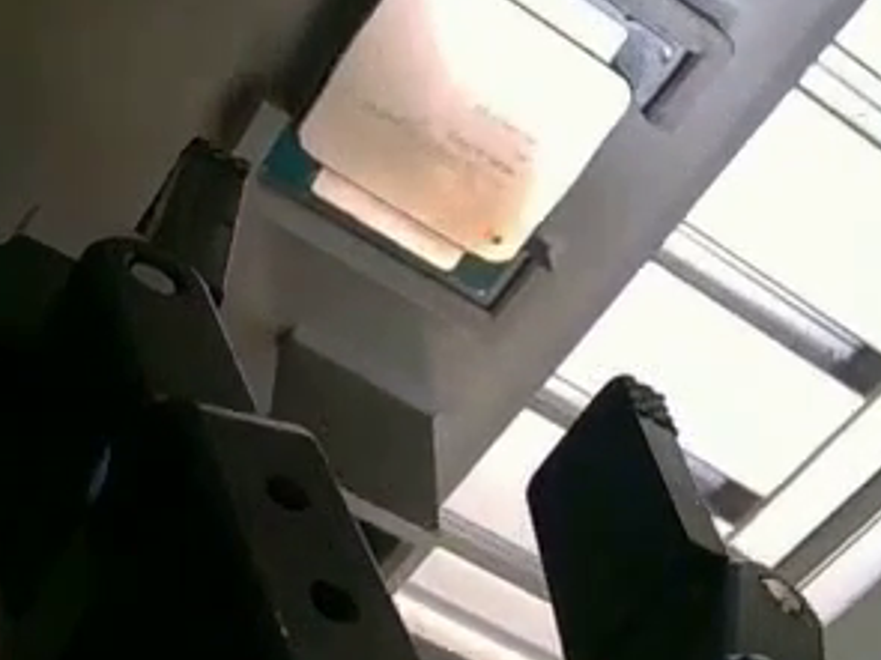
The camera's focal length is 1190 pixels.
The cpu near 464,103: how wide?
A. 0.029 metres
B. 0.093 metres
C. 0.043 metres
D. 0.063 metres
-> C
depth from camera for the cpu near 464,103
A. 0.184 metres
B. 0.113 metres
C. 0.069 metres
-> A
